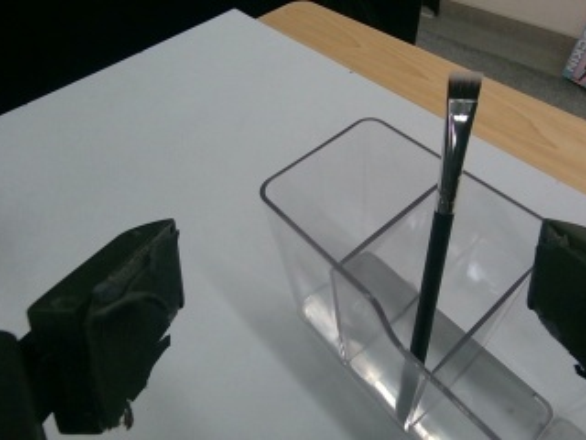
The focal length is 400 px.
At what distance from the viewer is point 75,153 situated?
34.2 centimetres

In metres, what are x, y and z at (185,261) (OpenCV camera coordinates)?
(-0.068, 0.026, 0.259)

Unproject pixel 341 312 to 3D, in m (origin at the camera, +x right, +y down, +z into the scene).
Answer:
(0.019, 0.035, 0.150)

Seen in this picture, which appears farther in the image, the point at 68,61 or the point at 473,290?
the point at 68,61

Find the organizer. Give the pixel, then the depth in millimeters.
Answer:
[325,211], 180 millimeters

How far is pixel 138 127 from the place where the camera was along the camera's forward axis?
35.3 centimetres

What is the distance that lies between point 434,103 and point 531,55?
1352 mm

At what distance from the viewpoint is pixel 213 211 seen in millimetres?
282

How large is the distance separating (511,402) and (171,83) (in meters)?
0.371

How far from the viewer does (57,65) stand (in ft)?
2.268

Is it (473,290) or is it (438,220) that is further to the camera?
(473,290)

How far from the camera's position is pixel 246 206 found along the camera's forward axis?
0.921ft

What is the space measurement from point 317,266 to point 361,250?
16 mm

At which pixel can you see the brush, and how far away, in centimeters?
(438,248), 14.3 centimeters

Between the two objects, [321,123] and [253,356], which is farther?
[321,123]

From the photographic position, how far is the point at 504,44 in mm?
1439

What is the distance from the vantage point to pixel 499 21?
143.5cm

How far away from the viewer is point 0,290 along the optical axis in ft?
0.869

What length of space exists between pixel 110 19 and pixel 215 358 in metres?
0.699
